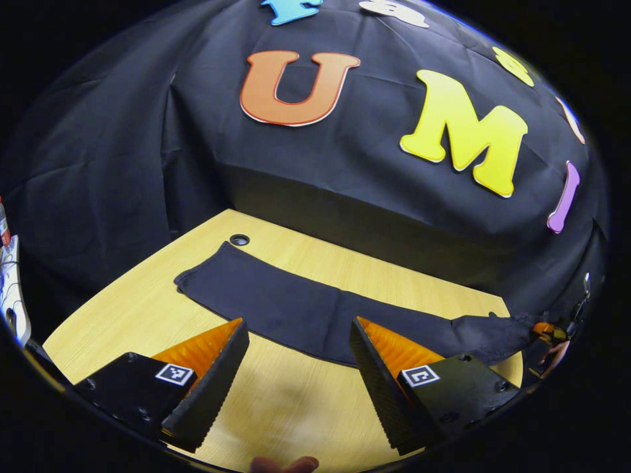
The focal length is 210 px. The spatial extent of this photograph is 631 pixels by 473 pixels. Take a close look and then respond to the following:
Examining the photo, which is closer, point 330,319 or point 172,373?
point 172,373

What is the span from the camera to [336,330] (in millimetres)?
361

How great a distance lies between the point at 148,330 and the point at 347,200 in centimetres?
52.0

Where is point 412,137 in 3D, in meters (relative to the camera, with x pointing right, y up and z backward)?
(0.208, 0.238, -0.366)

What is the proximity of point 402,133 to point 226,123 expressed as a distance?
0.451 m

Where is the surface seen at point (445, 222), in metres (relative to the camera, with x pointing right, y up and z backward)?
(0.313, 0.040, -0.437)

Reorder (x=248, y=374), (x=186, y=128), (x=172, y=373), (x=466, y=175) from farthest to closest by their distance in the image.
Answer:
1. (x=186, y=128)
2. (x=466, y=175)
3. (x=248, y=374)
4. (x=172, y=373)

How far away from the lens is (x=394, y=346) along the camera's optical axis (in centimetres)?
10.0

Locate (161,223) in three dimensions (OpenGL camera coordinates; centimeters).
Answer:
(-59.8, 6.0, -65.8)

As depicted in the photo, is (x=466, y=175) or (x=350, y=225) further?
(x=350, y=225)

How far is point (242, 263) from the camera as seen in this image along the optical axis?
472mm

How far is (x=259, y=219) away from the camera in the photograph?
67.0 cm

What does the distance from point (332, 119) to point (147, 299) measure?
0.573 m

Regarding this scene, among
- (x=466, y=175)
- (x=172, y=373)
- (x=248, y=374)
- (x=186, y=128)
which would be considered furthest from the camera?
(x=186, y=128)

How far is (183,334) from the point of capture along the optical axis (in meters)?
0.268

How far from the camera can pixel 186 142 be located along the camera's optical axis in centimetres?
53.7

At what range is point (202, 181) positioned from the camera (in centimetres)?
63.0

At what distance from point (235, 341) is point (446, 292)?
2.135 feet

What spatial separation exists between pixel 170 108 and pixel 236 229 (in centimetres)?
53.5

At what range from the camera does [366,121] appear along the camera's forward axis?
378 mm

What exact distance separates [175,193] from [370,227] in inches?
26.23

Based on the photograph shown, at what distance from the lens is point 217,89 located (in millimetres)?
412

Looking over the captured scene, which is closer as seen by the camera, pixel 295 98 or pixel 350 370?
pixel 350 370
